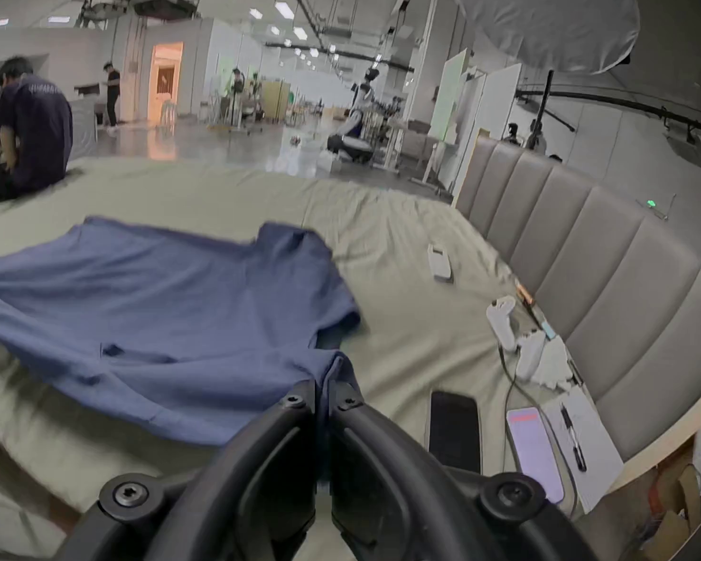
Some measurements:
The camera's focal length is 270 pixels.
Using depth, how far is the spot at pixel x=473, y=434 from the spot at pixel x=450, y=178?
Around 12.6 feet

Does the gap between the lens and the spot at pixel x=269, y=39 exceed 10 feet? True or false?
True

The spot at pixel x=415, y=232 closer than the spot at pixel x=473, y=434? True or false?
False

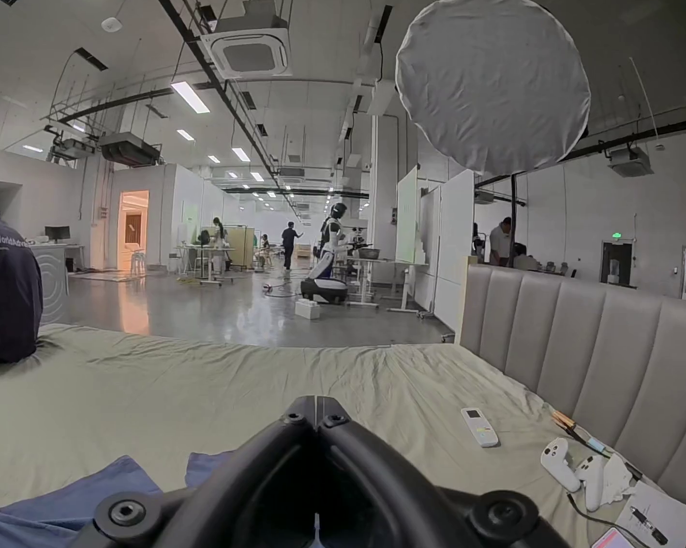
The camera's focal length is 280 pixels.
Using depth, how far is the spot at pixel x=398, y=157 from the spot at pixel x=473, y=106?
Around 18.0 feet

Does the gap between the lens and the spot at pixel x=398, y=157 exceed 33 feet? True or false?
False

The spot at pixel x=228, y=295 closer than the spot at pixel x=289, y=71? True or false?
False

